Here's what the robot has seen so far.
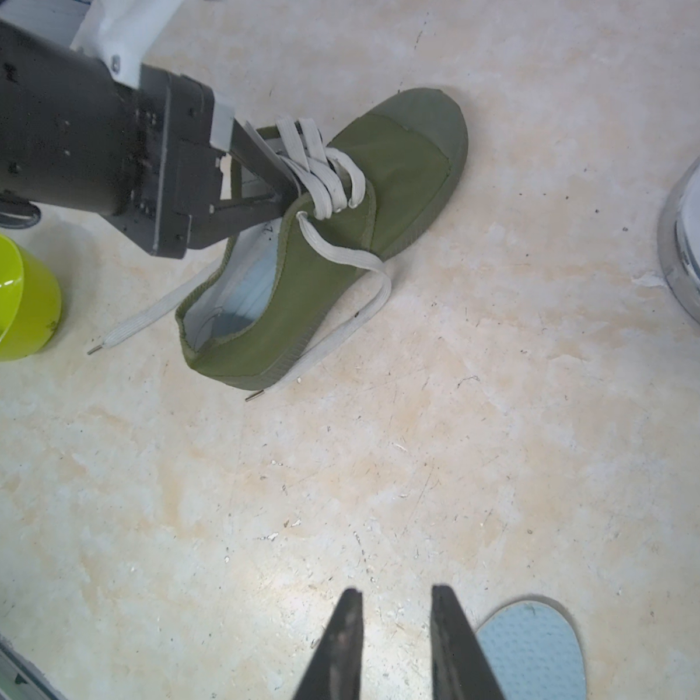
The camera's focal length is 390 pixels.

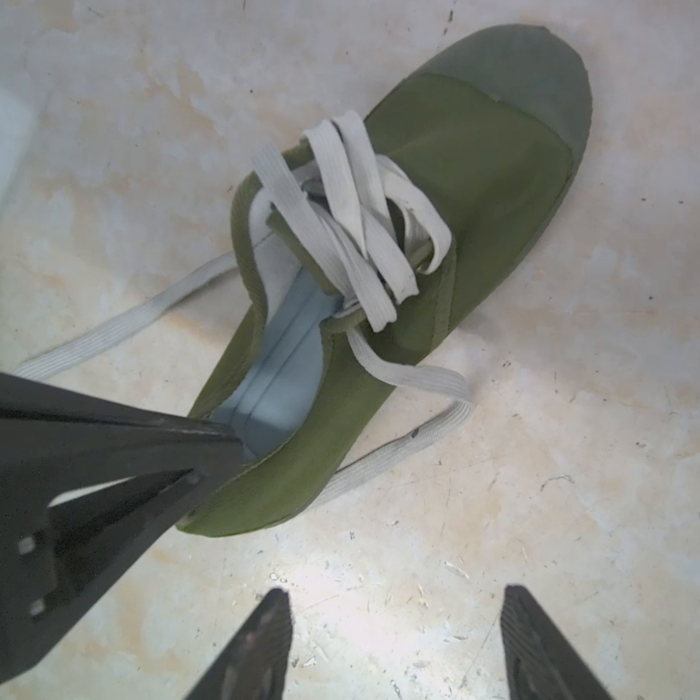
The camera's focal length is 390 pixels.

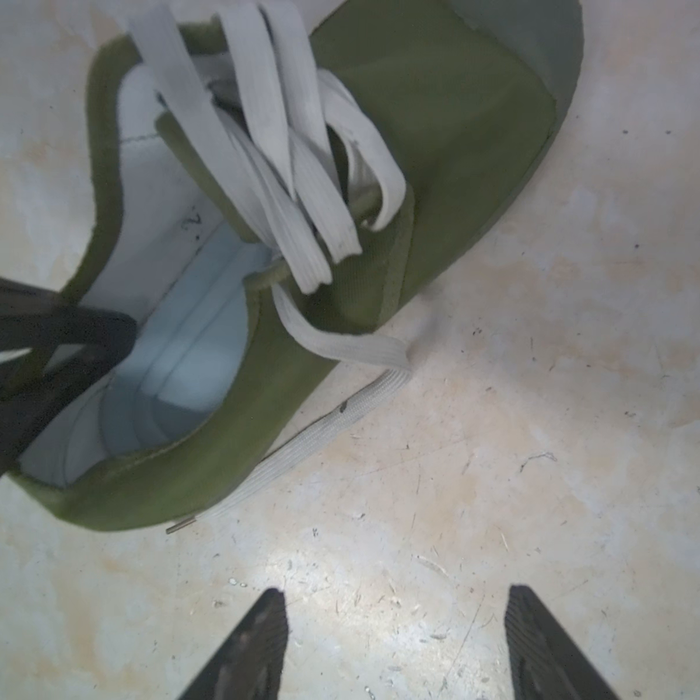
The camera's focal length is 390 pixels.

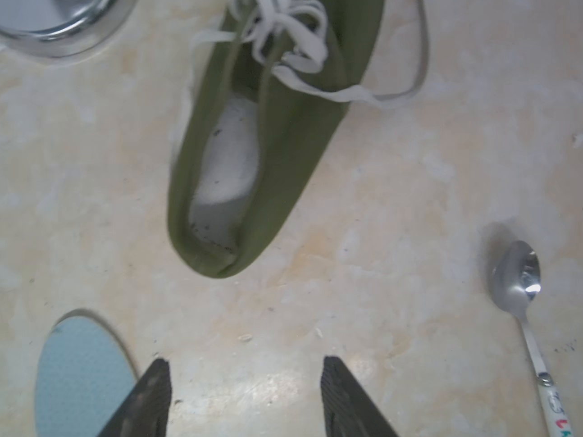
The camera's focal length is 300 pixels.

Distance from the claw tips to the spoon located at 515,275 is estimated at 8.7in.
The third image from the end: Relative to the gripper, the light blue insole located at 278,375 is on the left.
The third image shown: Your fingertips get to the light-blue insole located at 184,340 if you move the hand 3.4in left, 1.1in up and 3.2in forward.
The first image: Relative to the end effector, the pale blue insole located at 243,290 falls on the left.
